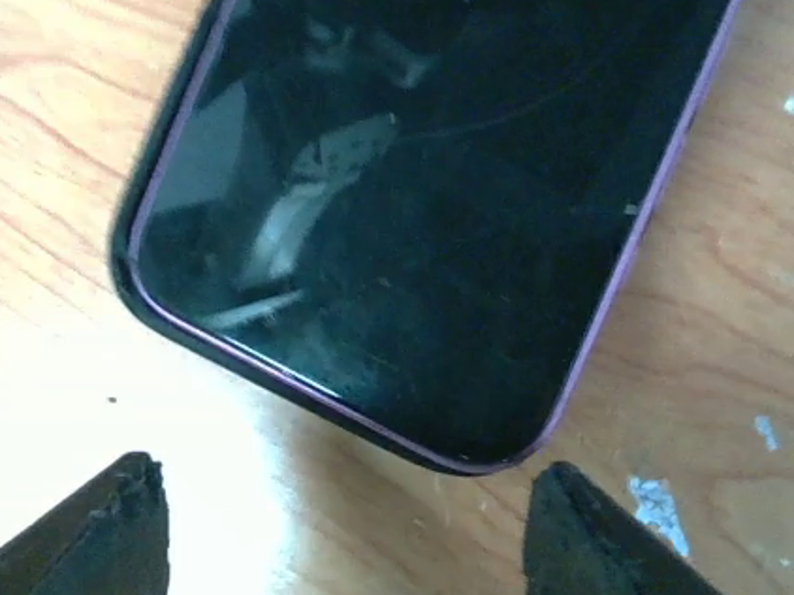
Setting something down next to the white fleck @ 657,507 but not between the white fleck @ 657,507 and the purple phone @ 441,87, which side of the white fleck @ 657,507 should it go, right or left? right
Which is horizontally closer to the image's right edge, the purple phone @ 441,87 or the white fleck @ 657,507? the white fleck
If the photo were rotated 90 degrees clockwise, which would be further right: the white fleck @ 657,507 or the purple phone @ 441,87? the purple phone
After mirroring the image top-to-bottom, which would appear higher, the white fleck @ 657,507 or the purple phone @ 441,87? the white fleck
